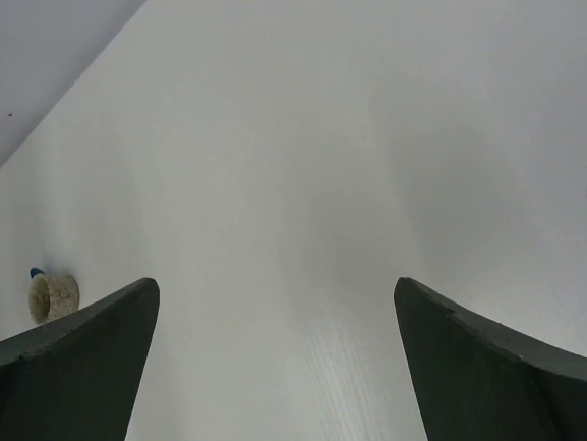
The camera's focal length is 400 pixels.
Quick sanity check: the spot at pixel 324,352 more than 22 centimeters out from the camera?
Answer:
Yes.
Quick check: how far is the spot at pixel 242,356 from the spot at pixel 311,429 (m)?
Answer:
About 0.09 meters.
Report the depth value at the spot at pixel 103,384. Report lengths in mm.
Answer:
About 100 millimeters.
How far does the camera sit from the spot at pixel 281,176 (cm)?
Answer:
About 35 centimeters.
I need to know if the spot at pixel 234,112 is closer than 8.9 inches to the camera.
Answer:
No.
